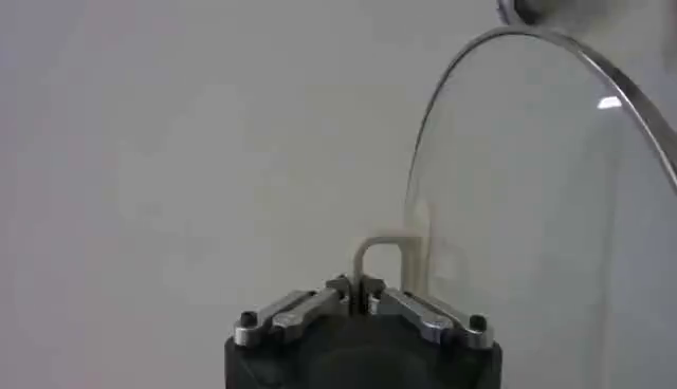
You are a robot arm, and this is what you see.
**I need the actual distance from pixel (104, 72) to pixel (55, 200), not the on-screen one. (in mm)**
Roughly 252 millimeters.

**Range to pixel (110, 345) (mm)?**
646 millimeters.

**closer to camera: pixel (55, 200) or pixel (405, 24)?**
It's pixel (405, 24).

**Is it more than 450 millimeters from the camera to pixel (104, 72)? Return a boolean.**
True

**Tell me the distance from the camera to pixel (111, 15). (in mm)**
Looks like 582 millimeters.

